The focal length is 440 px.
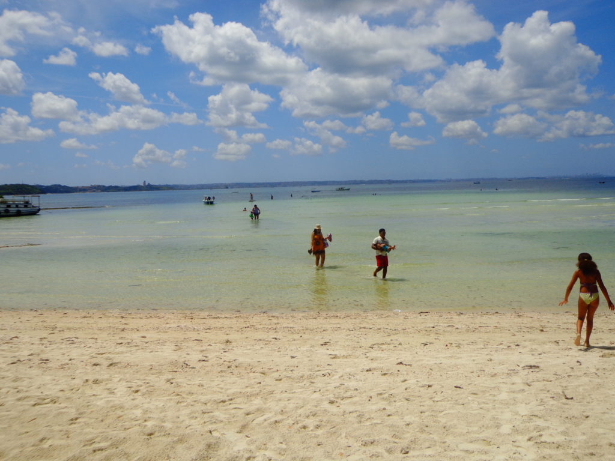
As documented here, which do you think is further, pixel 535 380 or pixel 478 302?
pixel 478 302

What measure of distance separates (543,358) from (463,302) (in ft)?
16.2

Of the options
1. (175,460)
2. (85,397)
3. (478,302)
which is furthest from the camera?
(478,302)

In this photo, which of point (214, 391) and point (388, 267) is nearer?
point (214, 391)

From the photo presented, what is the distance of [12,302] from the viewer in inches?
500

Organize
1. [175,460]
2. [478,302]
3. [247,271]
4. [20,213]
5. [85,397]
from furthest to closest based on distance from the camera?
[20,213] → [247,271] → [478,302] → [85,397] → [175,460]

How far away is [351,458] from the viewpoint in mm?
4328

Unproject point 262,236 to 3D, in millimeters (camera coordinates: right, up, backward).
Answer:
(-2990, -421, -29328)

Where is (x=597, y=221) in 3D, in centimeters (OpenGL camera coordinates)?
(2200, 71, -3331)

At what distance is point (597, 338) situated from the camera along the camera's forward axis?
7.86 metres

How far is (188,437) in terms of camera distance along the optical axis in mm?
4734

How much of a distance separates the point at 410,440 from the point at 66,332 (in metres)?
7.38

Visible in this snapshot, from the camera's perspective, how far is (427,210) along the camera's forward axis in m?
51.9

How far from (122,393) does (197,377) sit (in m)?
1.00

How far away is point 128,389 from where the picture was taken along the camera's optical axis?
5.84 metres

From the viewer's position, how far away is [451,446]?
4.44m

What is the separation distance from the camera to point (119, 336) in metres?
8.56

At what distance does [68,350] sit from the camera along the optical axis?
748cm

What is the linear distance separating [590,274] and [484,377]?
9.12 ft

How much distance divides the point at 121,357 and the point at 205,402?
2.36m

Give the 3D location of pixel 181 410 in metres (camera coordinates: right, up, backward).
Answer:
(-1.52, -2.17, -5.30)

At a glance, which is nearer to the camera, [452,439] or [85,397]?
[452,439]

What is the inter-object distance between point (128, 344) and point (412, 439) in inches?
215
